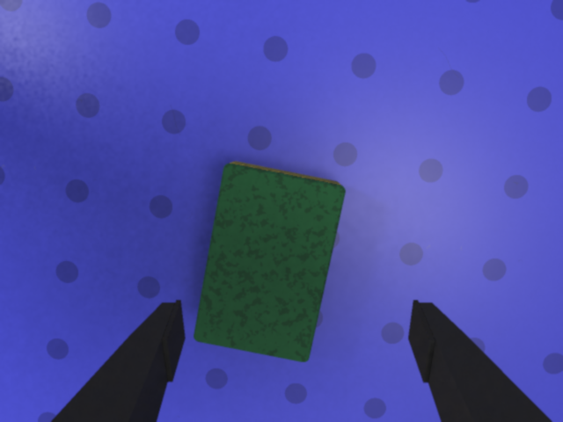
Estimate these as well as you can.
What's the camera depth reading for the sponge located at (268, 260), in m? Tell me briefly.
About 0.228 meters.
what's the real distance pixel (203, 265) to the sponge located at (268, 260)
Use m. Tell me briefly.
Just about 0.047 meters.
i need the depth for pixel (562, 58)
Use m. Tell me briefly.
Maybe 0.238 meters.
